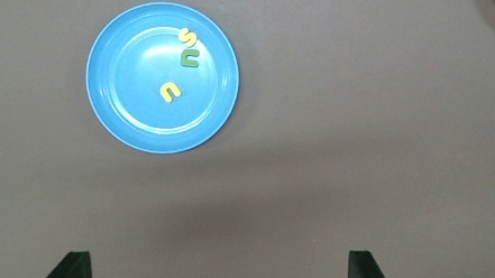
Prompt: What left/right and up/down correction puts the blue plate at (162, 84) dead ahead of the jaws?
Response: left by 10.7 cm, up by 4.0 cm

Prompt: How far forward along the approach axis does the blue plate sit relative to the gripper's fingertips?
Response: 42.5 cm

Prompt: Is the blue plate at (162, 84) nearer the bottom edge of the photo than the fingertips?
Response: no

